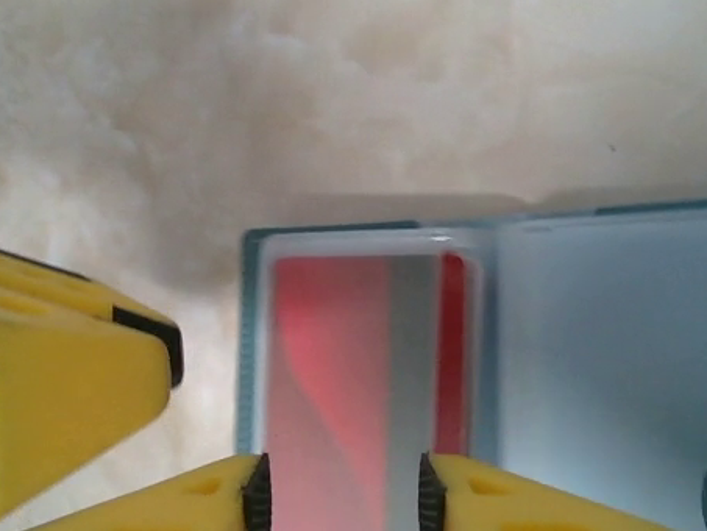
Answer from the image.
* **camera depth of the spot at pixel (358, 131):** 165 mm
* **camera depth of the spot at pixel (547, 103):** 132 mm
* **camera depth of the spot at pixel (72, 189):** 270 mm
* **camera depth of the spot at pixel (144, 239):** 230 mm
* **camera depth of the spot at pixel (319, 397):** 146 mm
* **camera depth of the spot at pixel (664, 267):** 115 mm
